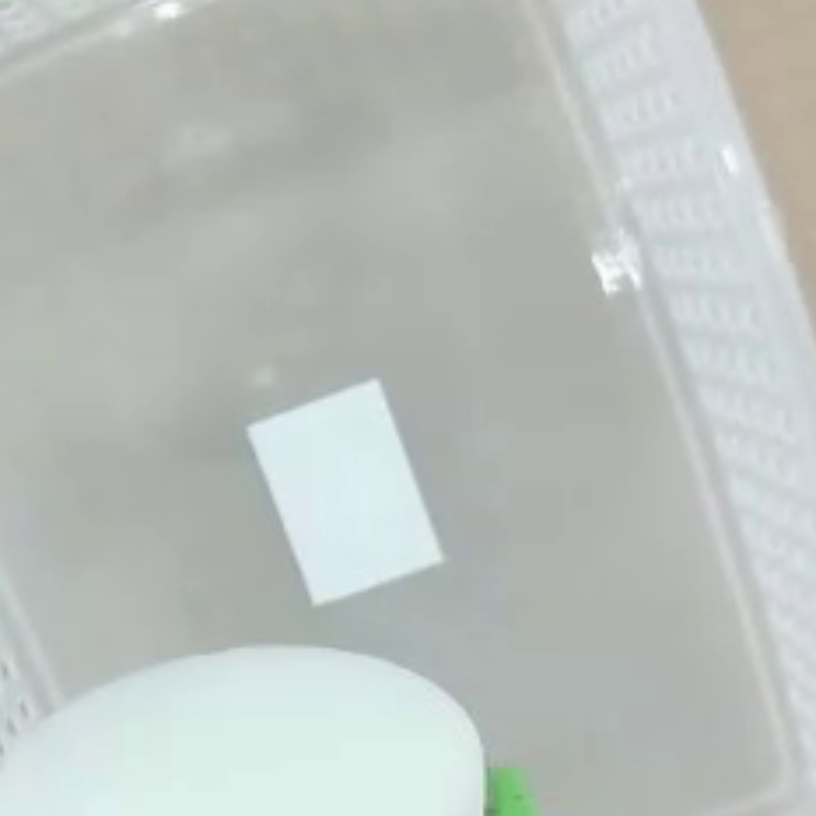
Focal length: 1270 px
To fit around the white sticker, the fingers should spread 3.6 centimeters.
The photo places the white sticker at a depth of 32.1 centimeters.
